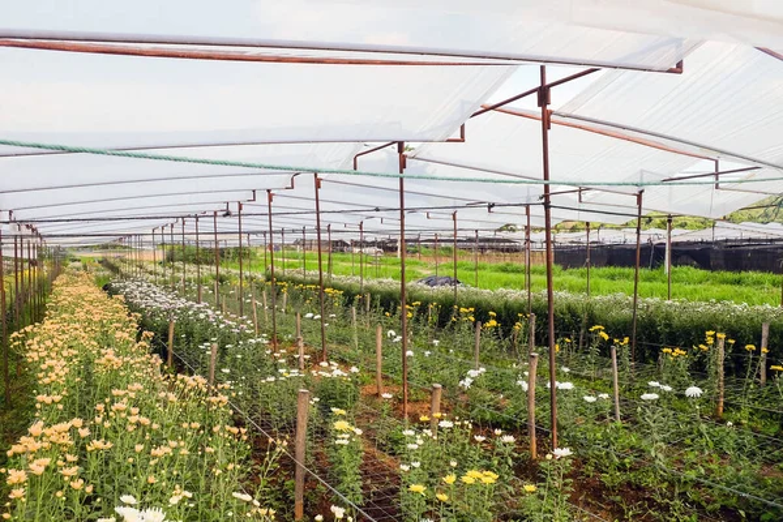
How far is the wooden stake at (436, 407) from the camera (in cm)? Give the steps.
Edge pixels: (437, 383), (433, 432)
Physical size ≈ 35.3 cm
Apparent size = √((437 − 433)² + (432 − 383)²) = 49 px
Focal length ≈ 640 px
Depth = focal length × physical size / apparent size = 640 × 35.3 / 49 = 461.1 cm
